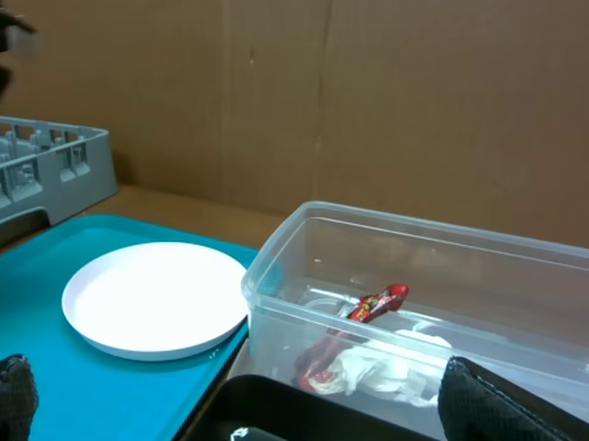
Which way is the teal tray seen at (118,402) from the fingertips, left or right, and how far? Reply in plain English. My estimate is 8.9 cm to the left.
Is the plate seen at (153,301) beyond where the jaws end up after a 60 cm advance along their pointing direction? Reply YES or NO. NO
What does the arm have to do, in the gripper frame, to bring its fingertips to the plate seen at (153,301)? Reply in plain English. You'd move 8.4 cm to the left, 17.5 cm down and 28.0 cm forward.
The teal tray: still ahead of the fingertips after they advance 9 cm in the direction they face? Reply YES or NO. YES
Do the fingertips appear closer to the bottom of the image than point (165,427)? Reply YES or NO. NO.
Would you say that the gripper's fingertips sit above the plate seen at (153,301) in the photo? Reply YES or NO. NO.
